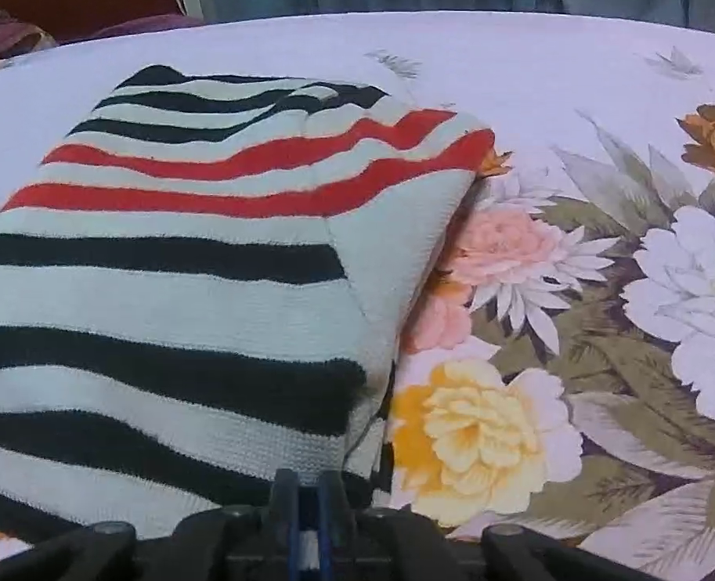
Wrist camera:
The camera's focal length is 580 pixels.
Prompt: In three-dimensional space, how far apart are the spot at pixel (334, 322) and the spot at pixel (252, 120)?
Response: About 14.8 cm.

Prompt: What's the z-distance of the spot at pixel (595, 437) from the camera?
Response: About 17.5 cm.

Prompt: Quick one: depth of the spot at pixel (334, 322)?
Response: About 18.0 cm.

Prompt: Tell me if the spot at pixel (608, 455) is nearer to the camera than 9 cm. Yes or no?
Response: No.

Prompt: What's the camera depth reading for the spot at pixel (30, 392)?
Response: About 17.1 cm.

